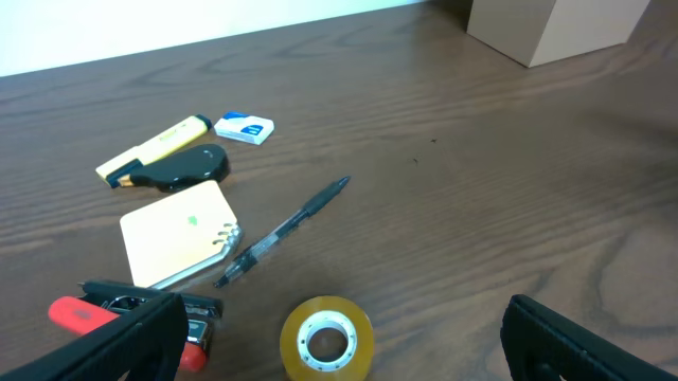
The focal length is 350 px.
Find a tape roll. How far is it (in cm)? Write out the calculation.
Position in the image: (328, 312)
Opposite edges: (280, 338), (373, 338)
Size in the image = 373 - 280 = 93 px
Physical size ~ 5.5 cm
Distance from the camera = focal length * physical size / size in the image = 350 * 5.5 / 93 = 20.7 cm
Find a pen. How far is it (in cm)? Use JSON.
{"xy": [252, 253], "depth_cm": 25.9}
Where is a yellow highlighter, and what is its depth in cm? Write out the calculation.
Position in the image: (146, 152)
Opposite edges: (103, 179), (204, 117)
Size in the image = sqrt((204 - 103)**2 + (179 - 117)**2) = 119 px
Physical size ~ 11.3 cm
Distance from the camera = focal length * physical size / size in the image = 350 * 11.3 / 119 = 33.2 cm
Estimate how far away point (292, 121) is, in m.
0.39
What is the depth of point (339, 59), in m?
0.49
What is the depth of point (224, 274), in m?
0.25
